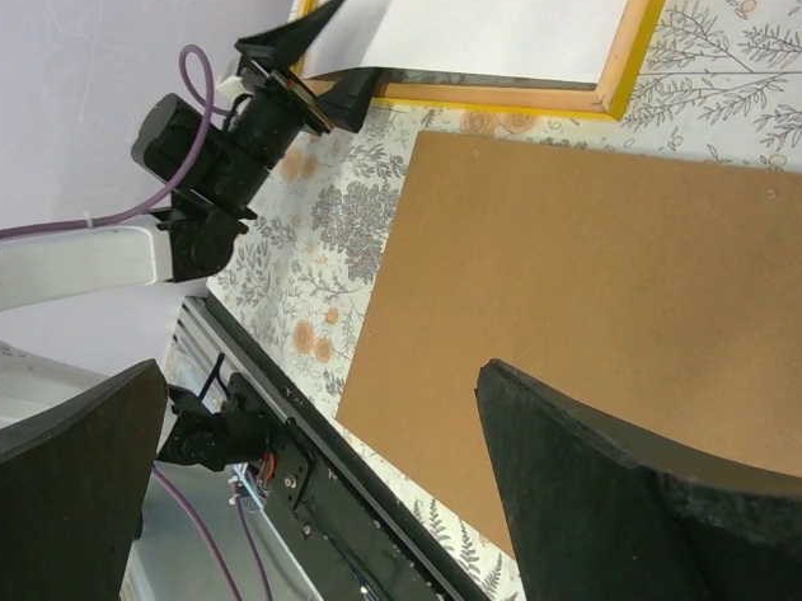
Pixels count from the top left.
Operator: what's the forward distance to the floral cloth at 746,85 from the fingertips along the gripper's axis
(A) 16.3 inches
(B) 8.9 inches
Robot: B
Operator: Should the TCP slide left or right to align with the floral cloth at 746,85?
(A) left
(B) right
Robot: B
